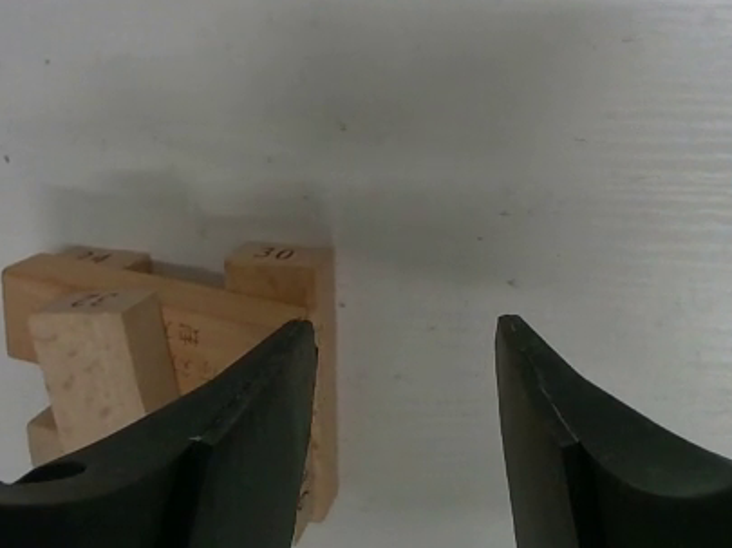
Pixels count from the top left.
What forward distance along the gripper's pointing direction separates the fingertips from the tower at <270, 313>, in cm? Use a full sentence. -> Along the gripper's pointing direction, the tower at <270, 313> lies ahead of the fingertips by 1.4cm.
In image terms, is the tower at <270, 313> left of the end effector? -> yep
